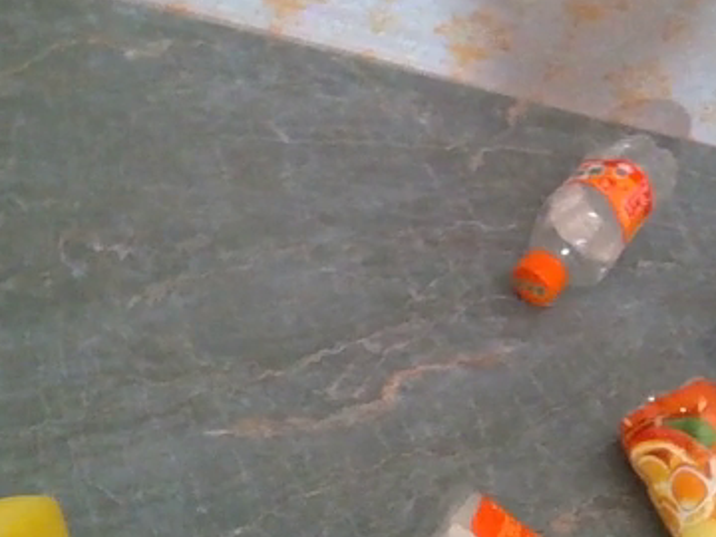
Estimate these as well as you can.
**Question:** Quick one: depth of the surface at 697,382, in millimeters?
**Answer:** Approx. 398 mm.

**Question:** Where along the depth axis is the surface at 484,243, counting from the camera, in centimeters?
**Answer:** Approx. 50.8 cm.

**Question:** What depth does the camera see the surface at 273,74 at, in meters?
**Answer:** Approx. 0.556 m.

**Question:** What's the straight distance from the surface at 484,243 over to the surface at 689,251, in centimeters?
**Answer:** Approx. 16.7 cm.

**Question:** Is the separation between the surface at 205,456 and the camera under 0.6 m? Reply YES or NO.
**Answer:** YES.

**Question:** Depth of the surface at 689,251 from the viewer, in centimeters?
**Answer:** Approx. 55.4 cm.

